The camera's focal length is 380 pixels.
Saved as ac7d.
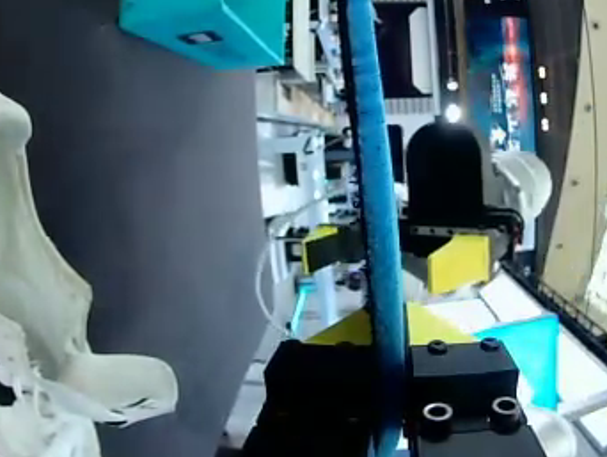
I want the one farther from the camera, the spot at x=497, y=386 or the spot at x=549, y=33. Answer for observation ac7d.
The spot at x=549, y=33
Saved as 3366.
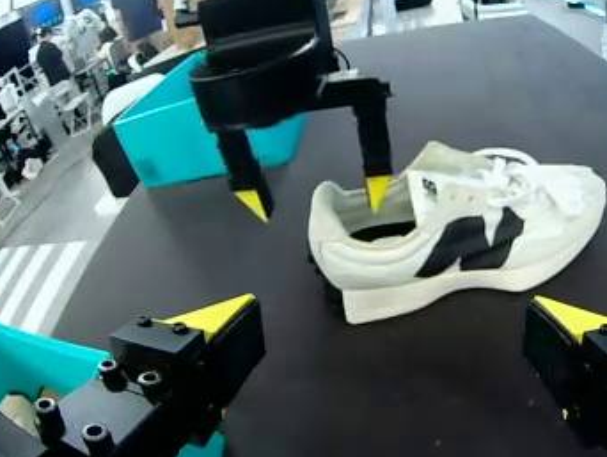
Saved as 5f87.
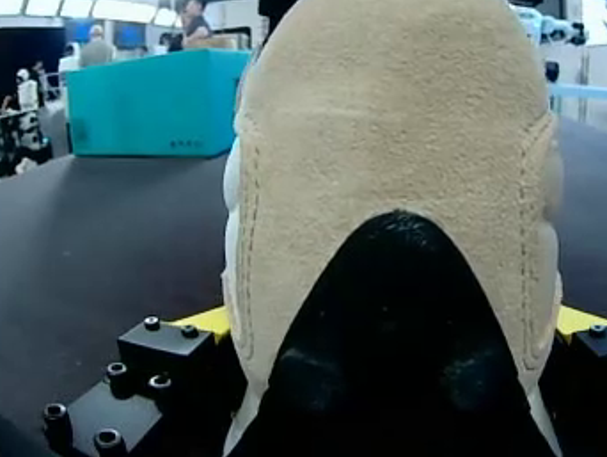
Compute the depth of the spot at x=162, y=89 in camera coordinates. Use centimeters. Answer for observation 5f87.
Approx. 46.0 cm
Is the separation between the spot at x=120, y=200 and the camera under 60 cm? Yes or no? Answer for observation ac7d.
Yes
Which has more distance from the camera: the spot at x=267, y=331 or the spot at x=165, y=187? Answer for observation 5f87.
The spot at x=165, y=187
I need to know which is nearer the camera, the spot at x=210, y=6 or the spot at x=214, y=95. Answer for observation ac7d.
The spot at x=210, y=6
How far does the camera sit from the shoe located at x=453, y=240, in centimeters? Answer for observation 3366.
Approx. 27.6 cm
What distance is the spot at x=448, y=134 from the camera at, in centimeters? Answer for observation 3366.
Approx. 50.9 cm
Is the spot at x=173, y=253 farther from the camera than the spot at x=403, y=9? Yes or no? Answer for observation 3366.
No
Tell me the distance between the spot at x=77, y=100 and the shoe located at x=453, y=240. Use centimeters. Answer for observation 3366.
Approx. 565.2 cm
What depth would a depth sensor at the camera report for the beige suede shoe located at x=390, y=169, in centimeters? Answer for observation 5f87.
Approx. 5.9 cm
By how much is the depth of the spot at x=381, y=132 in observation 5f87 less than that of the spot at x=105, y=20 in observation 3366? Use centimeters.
472.4 cm
